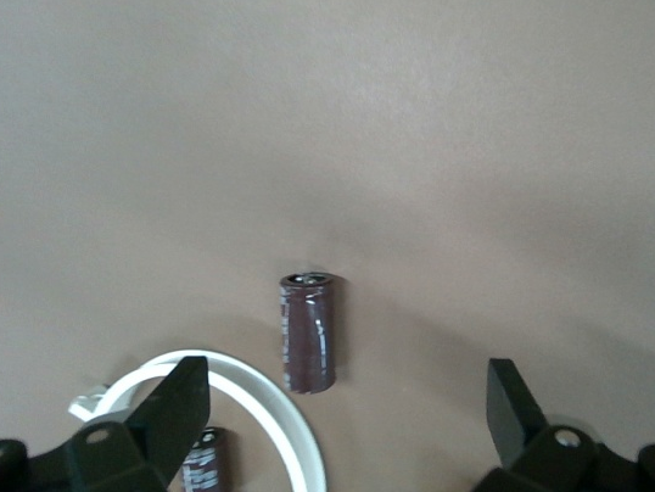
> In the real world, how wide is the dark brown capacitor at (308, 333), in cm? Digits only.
3
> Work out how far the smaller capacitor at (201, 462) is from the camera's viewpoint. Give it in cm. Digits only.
29
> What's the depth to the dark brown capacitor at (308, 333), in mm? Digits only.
256
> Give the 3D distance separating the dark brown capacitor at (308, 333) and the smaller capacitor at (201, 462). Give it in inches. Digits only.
5
